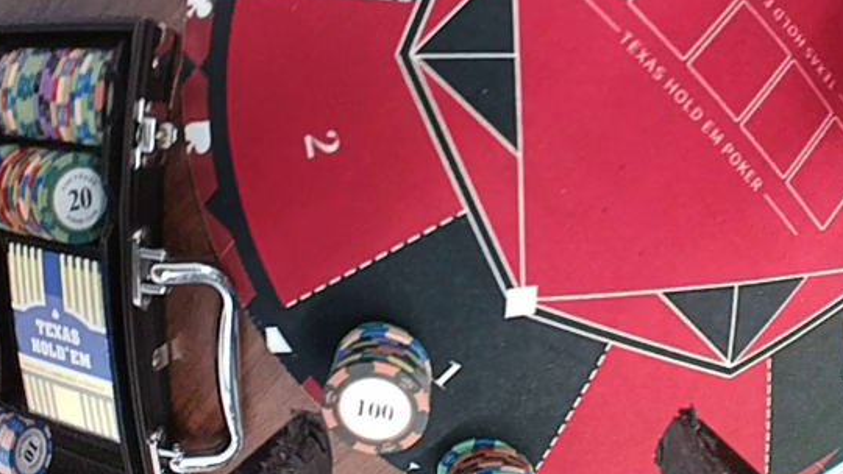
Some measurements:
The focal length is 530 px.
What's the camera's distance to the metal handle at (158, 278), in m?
0.180
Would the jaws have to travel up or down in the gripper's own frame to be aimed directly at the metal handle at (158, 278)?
down
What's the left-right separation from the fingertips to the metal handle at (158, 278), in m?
0.136 to the left
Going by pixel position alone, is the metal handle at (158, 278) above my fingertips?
yes
